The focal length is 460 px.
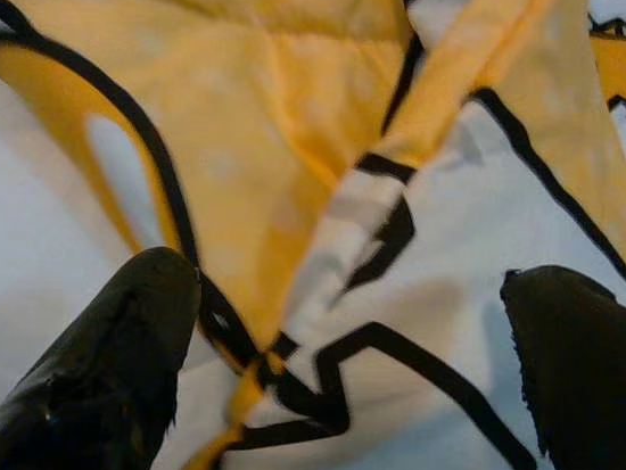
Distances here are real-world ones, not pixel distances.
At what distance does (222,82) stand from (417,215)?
0.078m

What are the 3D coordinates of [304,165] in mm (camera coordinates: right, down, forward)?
(-3, -23, 156)

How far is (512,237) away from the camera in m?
0.125

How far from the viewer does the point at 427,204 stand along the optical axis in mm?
119

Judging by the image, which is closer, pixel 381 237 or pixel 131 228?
pixel 381 237

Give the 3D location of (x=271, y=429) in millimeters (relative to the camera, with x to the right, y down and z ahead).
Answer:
(-10, 47, 110)

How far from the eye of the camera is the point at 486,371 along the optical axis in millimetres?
115

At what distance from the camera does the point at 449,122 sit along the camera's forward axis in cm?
12.5

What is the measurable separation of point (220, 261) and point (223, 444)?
52 mm

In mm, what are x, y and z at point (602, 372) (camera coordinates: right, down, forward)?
(44, 21, 70)

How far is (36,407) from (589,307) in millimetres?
86

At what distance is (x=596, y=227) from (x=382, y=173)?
3.01 inches

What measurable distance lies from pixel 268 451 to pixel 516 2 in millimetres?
141

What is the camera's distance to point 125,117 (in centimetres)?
13.7

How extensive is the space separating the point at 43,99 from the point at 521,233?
0.150m

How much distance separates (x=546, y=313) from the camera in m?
0.086

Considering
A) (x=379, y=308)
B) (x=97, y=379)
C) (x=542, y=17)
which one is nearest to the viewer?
(x=97, y=379)

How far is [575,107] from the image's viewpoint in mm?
153

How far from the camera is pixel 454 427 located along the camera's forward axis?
111mm

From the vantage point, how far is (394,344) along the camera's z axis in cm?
11.1

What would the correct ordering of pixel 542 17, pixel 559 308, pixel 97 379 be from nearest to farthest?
pixel 97 379
pixel 559 308
pixel 542 17

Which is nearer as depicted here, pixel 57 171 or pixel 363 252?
pixel 363 252

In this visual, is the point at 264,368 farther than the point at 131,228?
No
